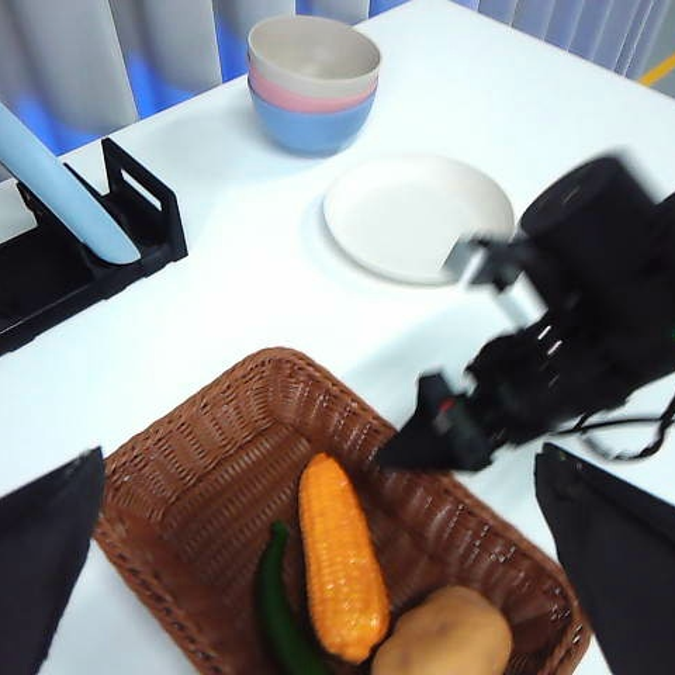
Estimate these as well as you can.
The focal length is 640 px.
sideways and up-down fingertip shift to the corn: 1.4 centimeters right, 21.4 centimeters down
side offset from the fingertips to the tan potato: 7.7 centimeters right
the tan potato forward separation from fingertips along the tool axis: 17.6 centimeters
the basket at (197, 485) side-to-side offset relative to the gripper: 9.7 centimeters left
